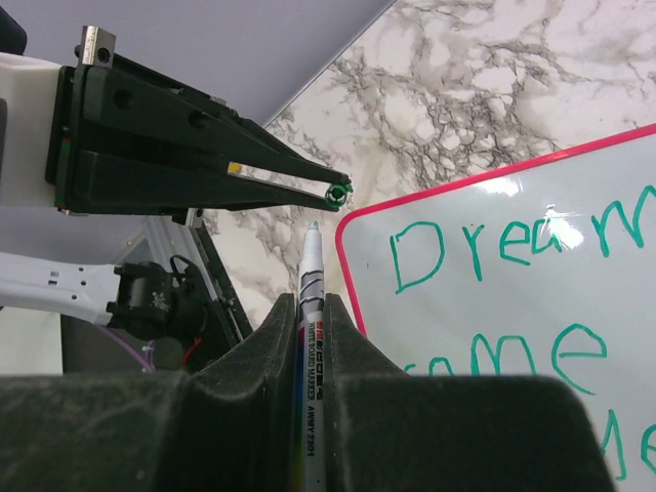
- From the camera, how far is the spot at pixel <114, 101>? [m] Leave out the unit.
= 0.158
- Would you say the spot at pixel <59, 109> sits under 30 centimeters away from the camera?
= Yes
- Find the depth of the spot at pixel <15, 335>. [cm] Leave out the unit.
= 74.4
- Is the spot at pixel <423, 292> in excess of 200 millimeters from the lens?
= Yes
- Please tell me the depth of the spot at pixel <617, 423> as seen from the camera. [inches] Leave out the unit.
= 10.6
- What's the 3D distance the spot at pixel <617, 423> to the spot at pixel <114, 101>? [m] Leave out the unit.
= 0.350
